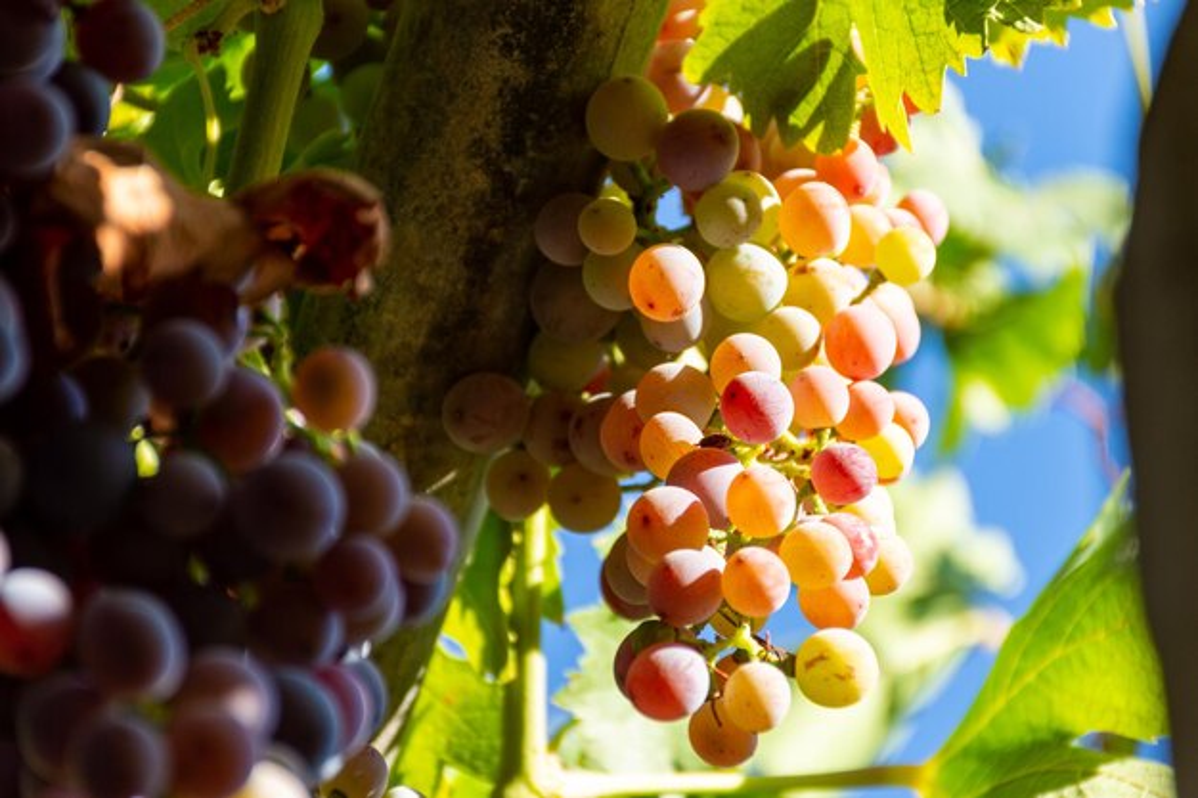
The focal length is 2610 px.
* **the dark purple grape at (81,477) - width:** 1.6 centimeters
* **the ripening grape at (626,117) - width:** 1.5 centimeters
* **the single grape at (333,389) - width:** 1.3 centimeters
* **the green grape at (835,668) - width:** 1.4 centimeters
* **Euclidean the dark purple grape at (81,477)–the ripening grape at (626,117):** 17.8 centimeters
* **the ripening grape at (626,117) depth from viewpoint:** 50.3 centimeters
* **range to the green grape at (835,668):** 48.7 centimeters
